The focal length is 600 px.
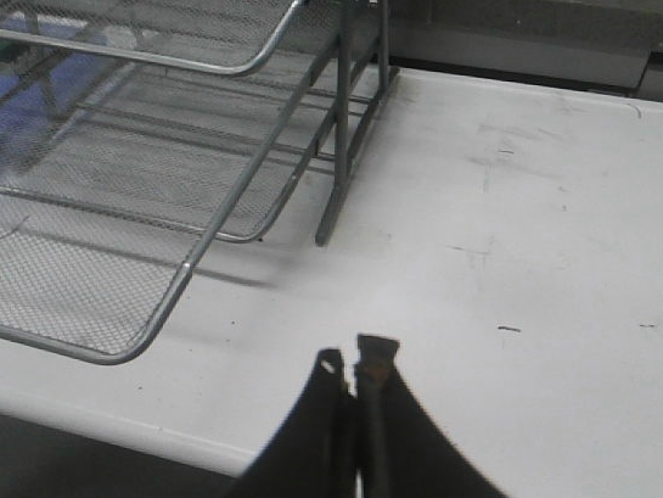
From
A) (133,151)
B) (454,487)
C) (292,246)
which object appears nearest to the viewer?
(454,487)

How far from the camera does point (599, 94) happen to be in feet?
2.069

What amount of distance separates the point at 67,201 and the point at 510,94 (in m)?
0.445

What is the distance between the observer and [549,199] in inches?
20.11

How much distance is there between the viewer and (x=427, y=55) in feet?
2.151

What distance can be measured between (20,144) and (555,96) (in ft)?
1.711

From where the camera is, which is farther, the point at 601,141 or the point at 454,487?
the point at 601,141

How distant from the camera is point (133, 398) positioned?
1.236 feet

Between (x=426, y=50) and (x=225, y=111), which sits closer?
(x=225, y=111)

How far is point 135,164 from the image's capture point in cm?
54.0

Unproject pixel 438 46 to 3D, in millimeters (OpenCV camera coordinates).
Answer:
(116, -220, 644)

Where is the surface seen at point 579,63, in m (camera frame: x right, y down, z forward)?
(0.257, -0.191, 0.613)

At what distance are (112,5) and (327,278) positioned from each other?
9.63 inches

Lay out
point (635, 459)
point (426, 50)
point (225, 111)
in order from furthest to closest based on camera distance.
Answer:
point (426, 50), point (225, 111), point (635, 459)

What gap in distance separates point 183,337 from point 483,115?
0.377 meters

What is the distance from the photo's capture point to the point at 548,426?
0.361m

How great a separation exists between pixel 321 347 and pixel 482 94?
0.365 meters

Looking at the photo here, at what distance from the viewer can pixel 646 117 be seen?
599 mm

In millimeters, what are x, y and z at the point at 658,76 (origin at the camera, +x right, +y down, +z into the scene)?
(333, -176, 602)

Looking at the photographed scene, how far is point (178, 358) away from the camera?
0.397 m

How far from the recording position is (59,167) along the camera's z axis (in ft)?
1.752

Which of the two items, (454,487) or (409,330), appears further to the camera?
(409,330)

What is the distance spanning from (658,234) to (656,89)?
21.6cm
